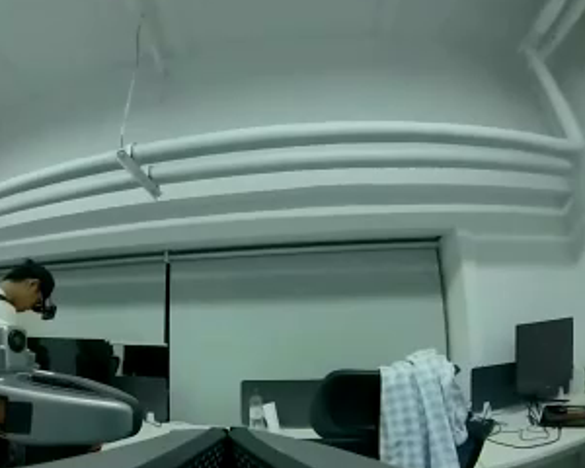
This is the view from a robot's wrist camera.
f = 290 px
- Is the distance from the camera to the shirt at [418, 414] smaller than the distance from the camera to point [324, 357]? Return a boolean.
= true
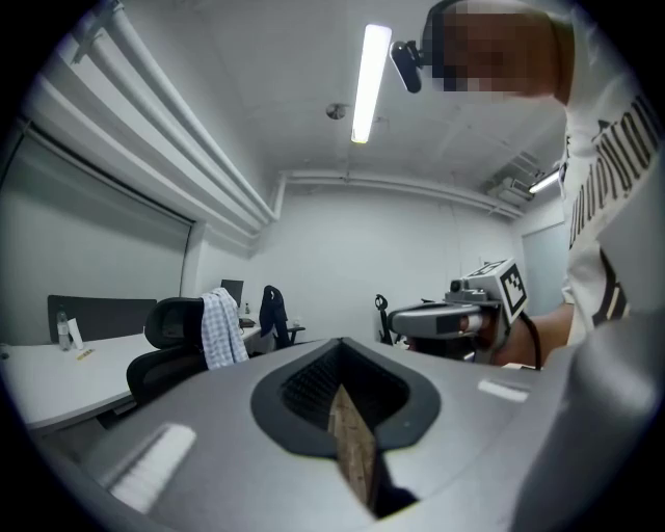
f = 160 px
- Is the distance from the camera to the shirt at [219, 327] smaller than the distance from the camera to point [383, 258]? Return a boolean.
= true
